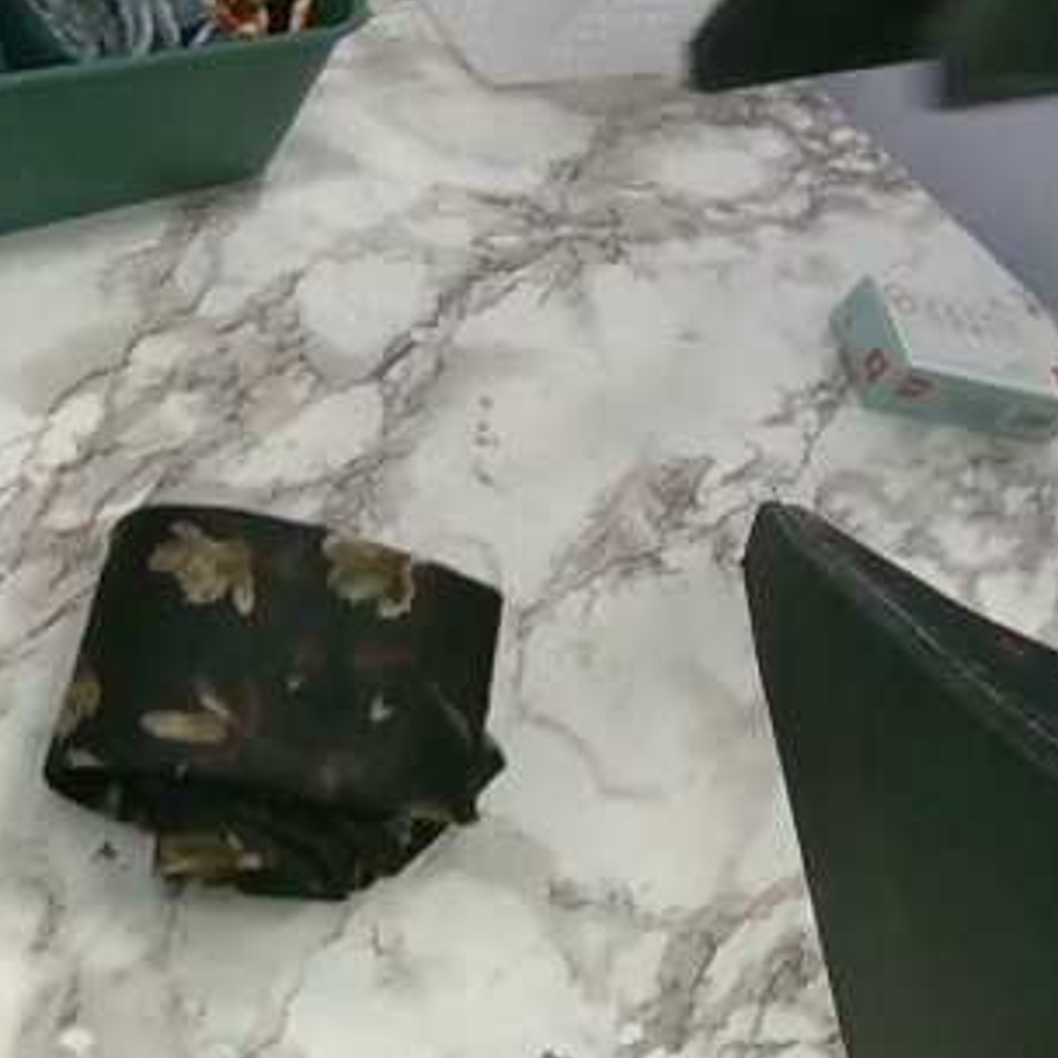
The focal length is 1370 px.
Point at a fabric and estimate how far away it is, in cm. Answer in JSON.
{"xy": [276, 704], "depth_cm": 33.7}
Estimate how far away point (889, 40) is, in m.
0.334
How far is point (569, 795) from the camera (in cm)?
43.1
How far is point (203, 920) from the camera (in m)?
0.361
